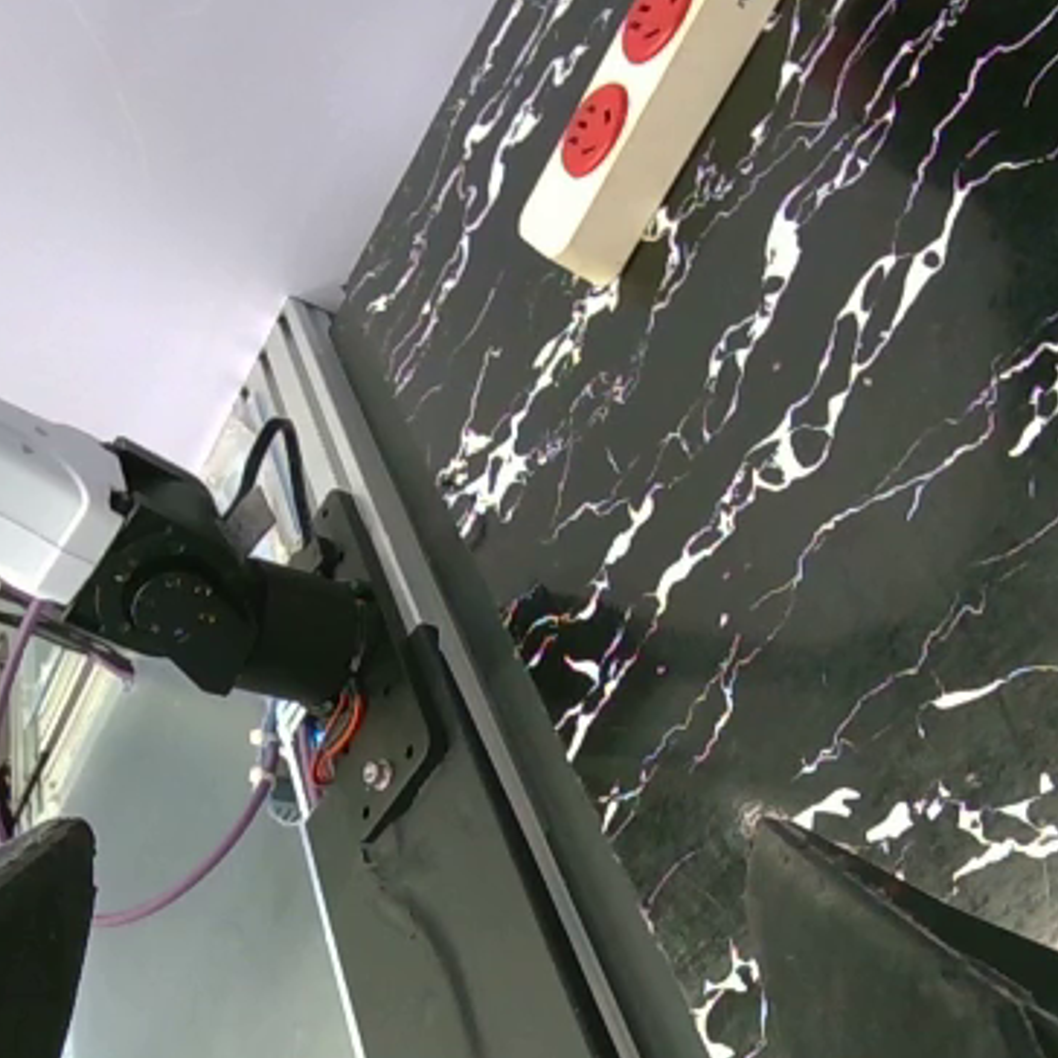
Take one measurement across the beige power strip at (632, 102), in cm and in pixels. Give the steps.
True span ≈ 4.7 cm
Opposite edges: (594, 80), (695, 139)
Span in the image = sqrt((695 - 594)^2 + (139 - 80)^2) = 117 px
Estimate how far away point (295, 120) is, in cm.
68.0
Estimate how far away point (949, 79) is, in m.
0.338
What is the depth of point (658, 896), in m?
0.368
